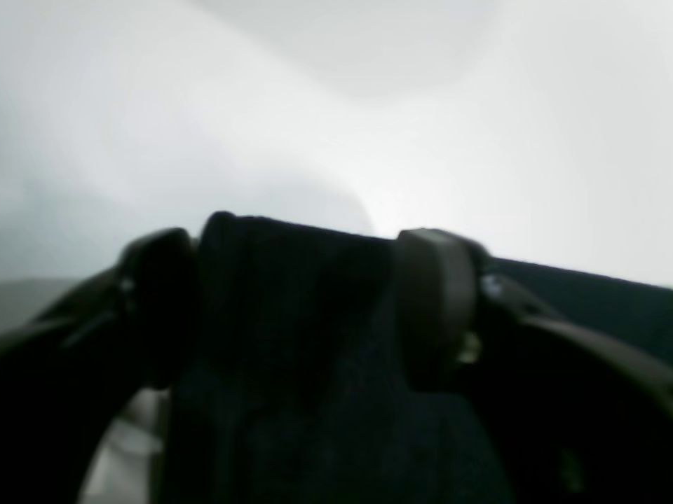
1. Would pixel <284, 162> be more than 5 centimetres from the camera in this shot?
yes
2. Would pixel <296, 444> be more than 8 centimetres from the camera in this shot?
yes
3. Would pixel <230, 193> be more than 30 centimetres from the camera in this shot?
no
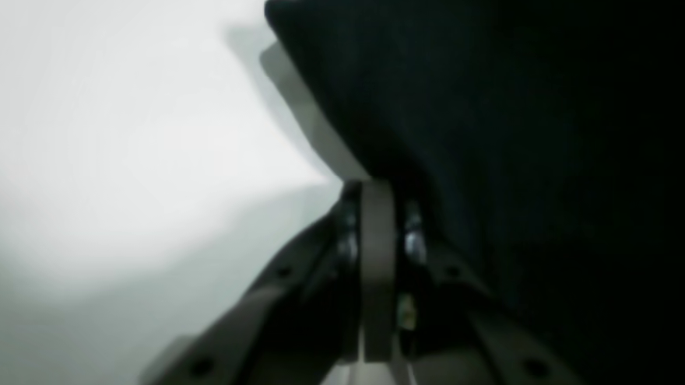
4. Would pixel <15, 135> be more than 6 centimetres from the camera in this shot?
yes
5. Would pixel <33, 337> be more than 30 centimetres from the camera in this shot?
no
6. Would pixel <61, 21> be more than 10 centimetres from the camera in this shot?
yes
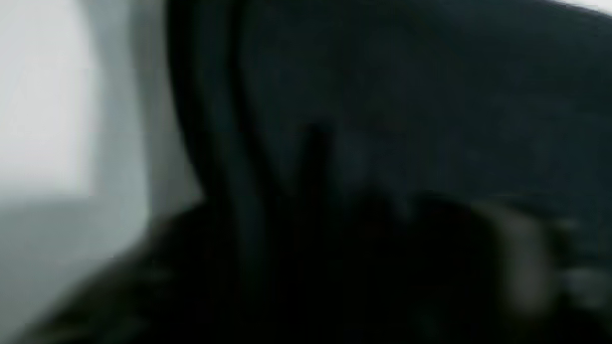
7. Would pixel <52, 17> be more than 30 centimetres from the camera in this shot?
no
8. Would pixel <48, 18> be more than 28 centimetres from the camera in this shot?
no
9. Would pixel <19, 111> be more than 5 centimetres from the camera in this shot?
yes
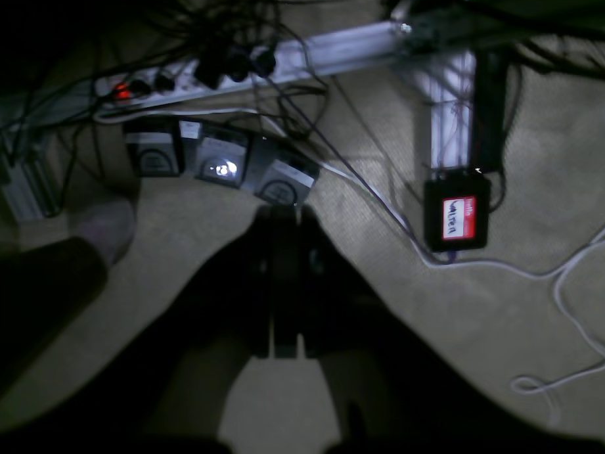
10. Would pixel <510, 333> be more than 40 centimetres from the camera in this shot?
yes
11. Would pixel <563, 109> be more than 100 centimetres from the camera in this shot?
no
12. Would pixel <69, 215> be more than 100 centimetres from the camera in this shot?
no
